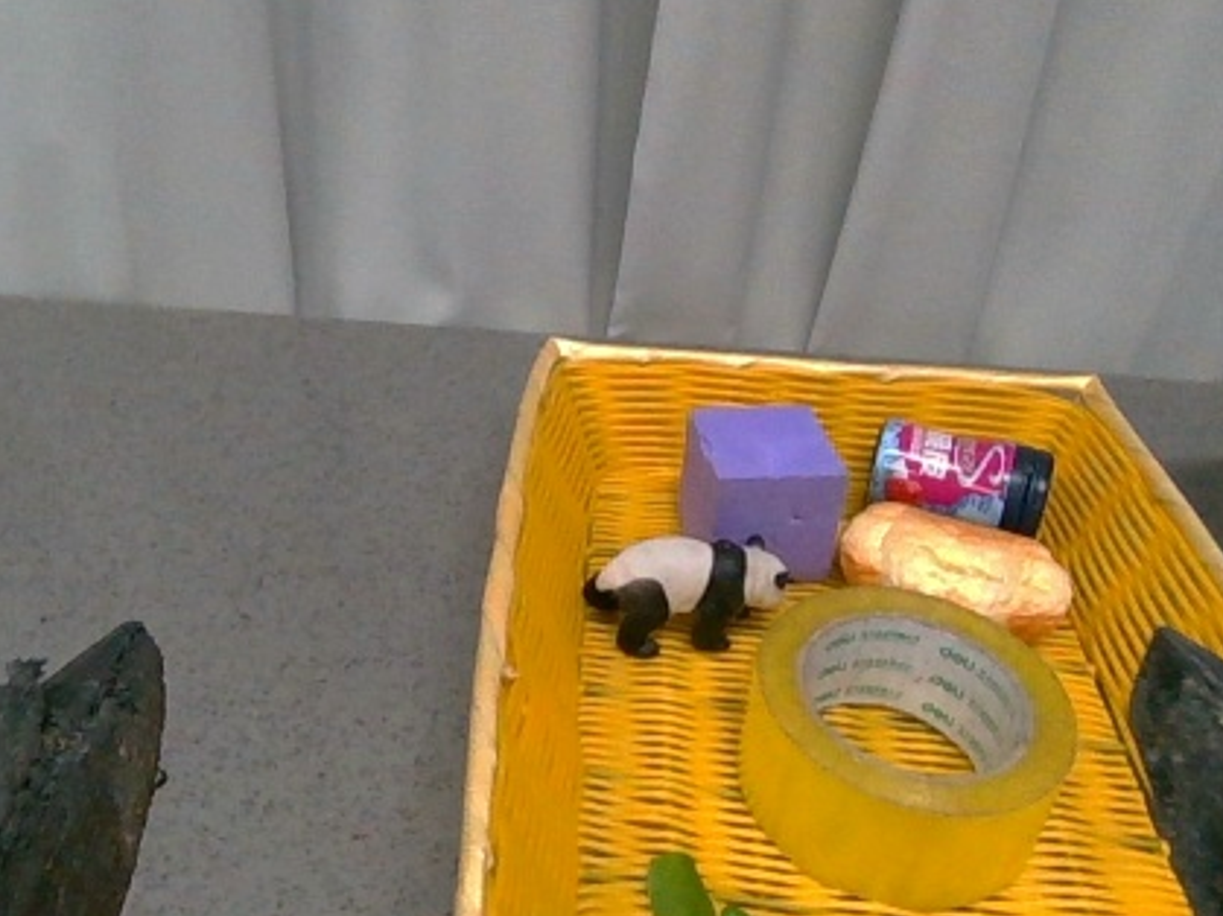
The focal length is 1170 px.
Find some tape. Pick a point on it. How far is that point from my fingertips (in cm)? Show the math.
Where the fingertips would meet: at (647, 665), depth ≈ 10.2 cm
Tape: at (923, 841), depth ≈ 37.1 cm
Forward = object depth − fingertip depth = 37.1 − 10.2 = 26.9 cm
Right of the fingertips ≈ 11.6 cm
Down from the fingertips ≈ 10.6 cm
Distance = √(forward² + right² + down²) = √(26.9² + 11.6² + 10.6²) = 31.2 cm
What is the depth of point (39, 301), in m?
0.74
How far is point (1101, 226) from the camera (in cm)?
68.0
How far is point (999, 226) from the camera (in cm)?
68.4
